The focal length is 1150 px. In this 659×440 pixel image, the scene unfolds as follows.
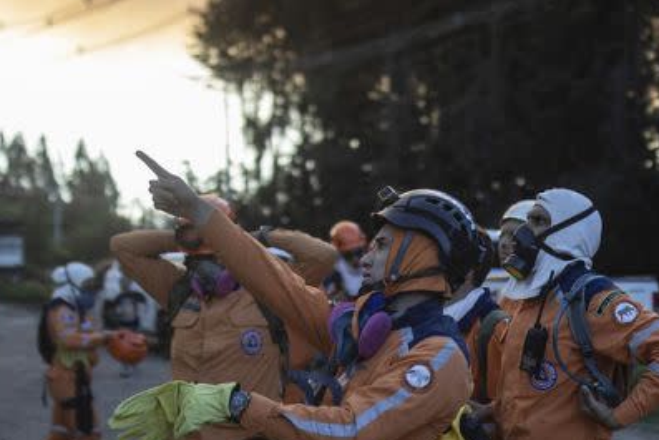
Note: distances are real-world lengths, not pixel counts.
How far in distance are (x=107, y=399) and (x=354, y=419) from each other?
14.2 metres

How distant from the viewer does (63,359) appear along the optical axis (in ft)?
33.1

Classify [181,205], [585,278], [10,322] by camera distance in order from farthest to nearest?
[10,322]
[585,278]
[181,205]

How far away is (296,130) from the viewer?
148 ft

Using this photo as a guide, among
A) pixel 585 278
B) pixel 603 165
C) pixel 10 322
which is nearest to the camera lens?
pixel 585 278

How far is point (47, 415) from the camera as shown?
15693 mm

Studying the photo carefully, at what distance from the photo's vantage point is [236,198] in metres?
43.0

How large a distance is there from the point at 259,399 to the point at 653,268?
90.0 feet

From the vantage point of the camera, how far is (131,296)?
24.4 metres

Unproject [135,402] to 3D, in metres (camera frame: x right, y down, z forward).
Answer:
(-0.58, 0.55, 3.45)

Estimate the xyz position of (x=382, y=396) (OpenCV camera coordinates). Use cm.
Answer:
(16, 53, 350)

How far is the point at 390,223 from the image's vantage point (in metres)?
3.87

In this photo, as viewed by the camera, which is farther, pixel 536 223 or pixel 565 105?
pixel 565 105

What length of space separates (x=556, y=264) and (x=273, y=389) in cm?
154

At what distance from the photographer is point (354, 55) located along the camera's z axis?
4135cm

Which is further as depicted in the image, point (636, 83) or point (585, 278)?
point (636, 83)

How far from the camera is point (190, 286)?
19.1 ft

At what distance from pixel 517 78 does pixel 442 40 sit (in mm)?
3607

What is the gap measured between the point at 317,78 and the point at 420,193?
39491 millimetres

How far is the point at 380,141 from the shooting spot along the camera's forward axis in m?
38.9

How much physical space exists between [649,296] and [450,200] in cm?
1324

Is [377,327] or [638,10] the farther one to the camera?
[638,10]

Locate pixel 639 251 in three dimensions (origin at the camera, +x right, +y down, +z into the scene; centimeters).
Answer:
(777, 78, 2925)
